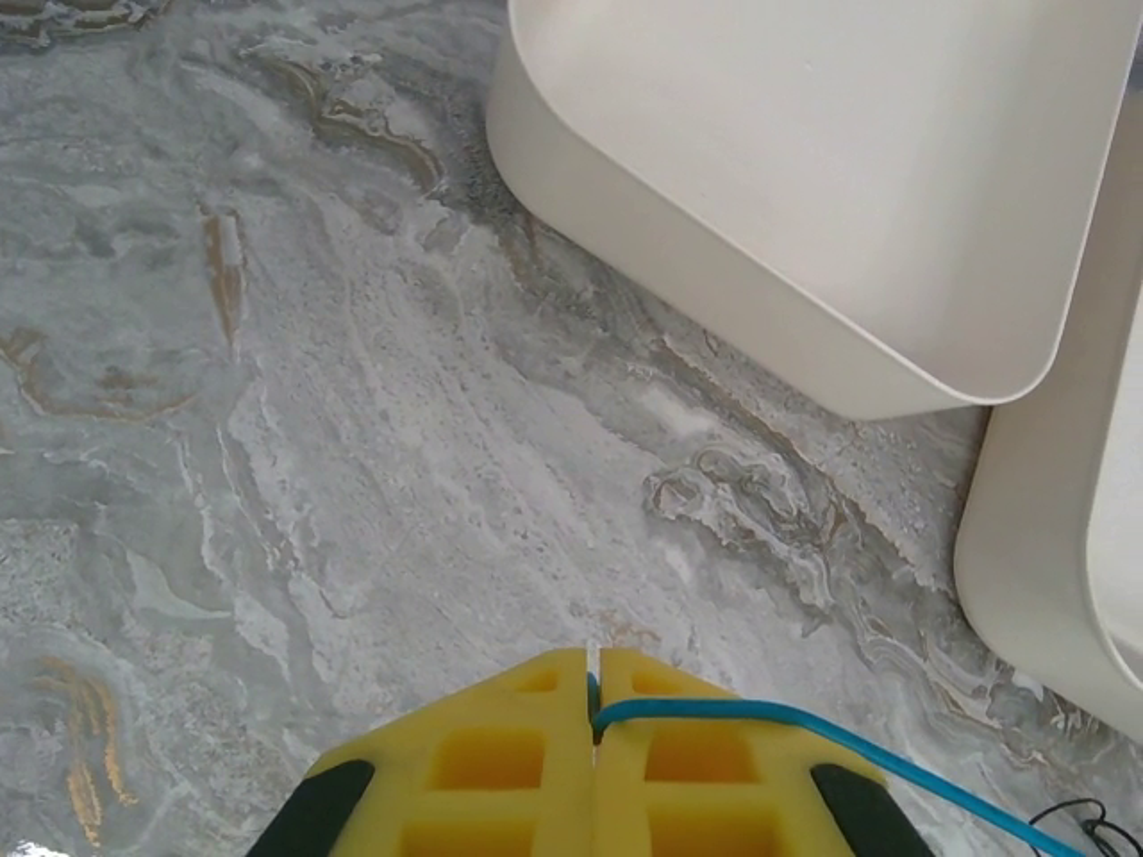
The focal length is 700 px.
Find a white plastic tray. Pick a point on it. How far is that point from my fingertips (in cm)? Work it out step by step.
Where the fingertips would meet: at (590, 693), depth ≈ 9.3 cm
White plastic tray: at (850, 183), depth ≈ 36.0 cm
Ahead = object depth − fingertip depth = 36.0 − 9.3 = 26.7 cm
Right of the fingertips ≈ 13.9 cm
Down from the fingertips ≈ -16.3 cm
Straight-line distance = √(ahead² + right² + down²) = √(26.7² + 13.9² + (-16.3)²) = 34.2 cm
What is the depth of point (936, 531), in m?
0.343
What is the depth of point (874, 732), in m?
0.309
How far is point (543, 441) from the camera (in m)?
0.284
